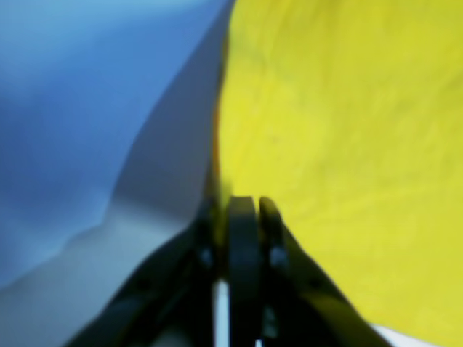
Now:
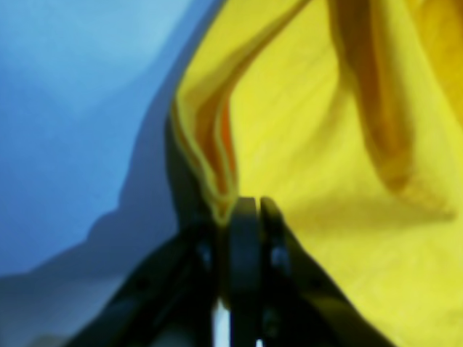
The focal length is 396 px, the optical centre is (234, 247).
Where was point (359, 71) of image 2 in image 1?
out of view
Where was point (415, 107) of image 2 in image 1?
out of view
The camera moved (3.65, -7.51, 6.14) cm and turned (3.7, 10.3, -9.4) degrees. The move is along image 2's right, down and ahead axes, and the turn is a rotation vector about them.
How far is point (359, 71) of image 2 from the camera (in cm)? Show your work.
Same point in image 1: out of view, so can't triangulate
Depth by eye ~ 15.3 cm
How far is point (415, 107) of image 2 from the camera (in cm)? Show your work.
Same point in image 1: out of view, so can't triangulate
Depth by eye ~ 15.3 cm
